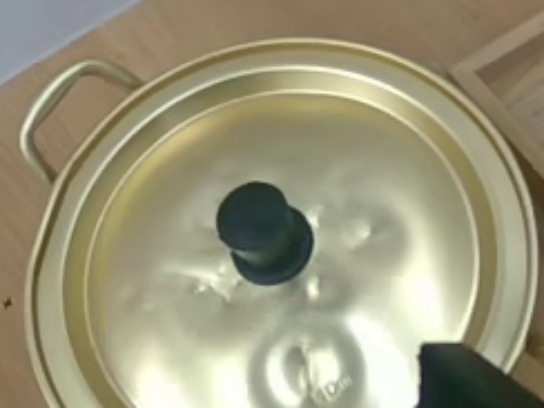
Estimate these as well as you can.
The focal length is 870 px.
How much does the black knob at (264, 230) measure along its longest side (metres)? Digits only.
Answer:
0.034
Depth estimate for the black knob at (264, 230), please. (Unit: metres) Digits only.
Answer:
0.260
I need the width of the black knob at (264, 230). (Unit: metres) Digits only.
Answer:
0.023
